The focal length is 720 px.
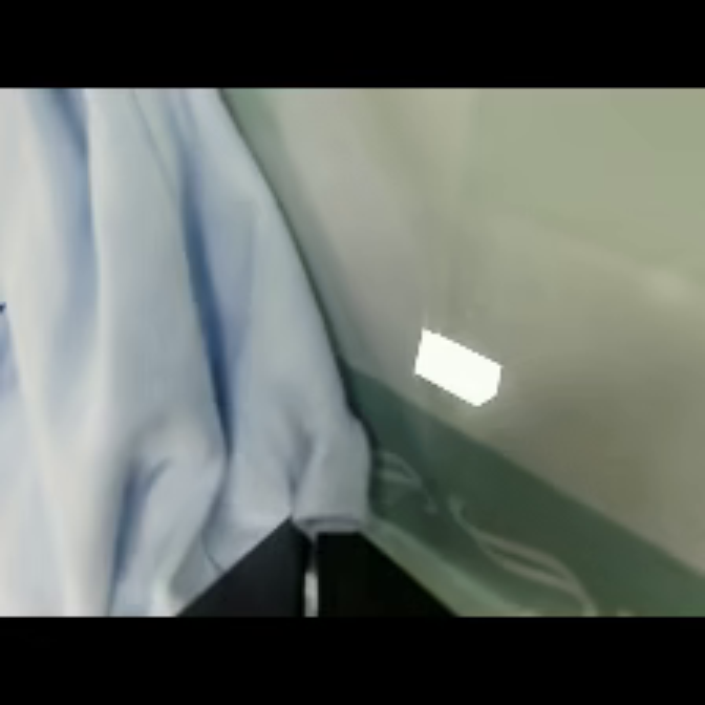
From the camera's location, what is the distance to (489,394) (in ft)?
0.41

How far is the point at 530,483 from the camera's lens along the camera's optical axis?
4.97 inches

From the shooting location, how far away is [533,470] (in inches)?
4.90

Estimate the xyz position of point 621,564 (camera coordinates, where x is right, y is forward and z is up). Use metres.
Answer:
(0.052, 0.119, -0.029)

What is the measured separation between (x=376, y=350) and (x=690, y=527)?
6.1cm

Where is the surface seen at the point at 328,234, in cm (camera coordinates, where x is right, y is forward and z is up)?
(0.4, 13.5, 3.0)

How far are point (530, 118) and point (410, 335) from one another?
45mm

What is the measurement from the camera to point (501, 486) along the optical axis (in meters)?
0.13

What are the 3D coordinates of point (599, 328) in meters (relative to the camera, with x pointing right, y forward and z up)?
(0.042, 0.103, 0.009)

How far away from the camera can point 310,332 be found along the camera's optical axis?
14.7 centimetres

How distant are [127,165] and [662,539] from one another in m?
0.12

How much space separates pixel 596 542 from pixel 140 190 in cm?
11.2

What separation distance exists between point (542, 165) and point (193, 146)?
78 millimetres

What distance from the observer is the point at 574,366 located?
109mm

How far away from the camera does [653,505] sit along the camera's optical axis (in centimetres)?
11.0

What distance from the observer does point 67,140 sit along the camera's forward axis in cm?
17.0

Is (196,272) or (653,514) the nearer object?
(653,514)

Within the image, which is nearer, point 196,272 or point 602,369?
point 602,369

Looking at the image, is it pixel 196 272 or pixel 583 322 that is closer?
pixel 583 322

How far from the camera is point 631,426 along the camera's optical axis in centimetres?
10.7

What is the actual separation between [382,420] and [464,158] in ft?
0.19
